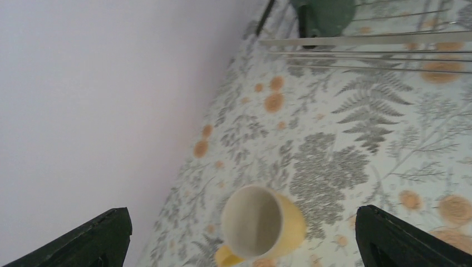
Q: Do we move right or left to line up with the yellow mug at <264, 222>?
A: Right, judging by the image.
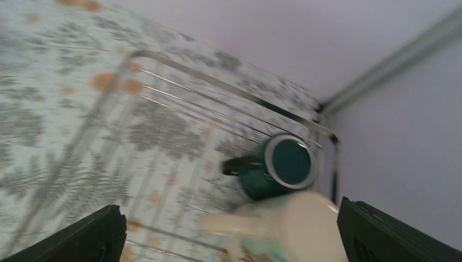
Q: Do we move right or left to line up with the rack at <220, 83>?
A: Left, judging by the image.
